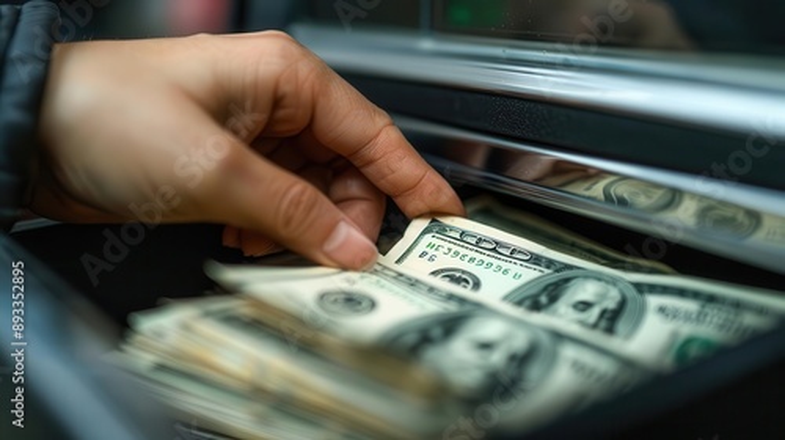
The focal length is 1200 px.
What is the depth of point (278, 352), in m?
0.350
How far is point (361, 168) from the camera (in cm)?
47.8
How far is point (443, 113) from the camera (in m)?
0.504
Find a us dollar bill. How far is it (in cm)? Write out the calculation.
Position in the image: (443, 340)
Endpoints: (211, 267), (628, 387)
Size in the image = √((628 − 211)² + (387 − 267)²) = 434 px
Actual size ≈ 13.0 cm
Distance = focal length × actual size / size in the image = 1200 × 13.0 / 434 = 35.9 cm
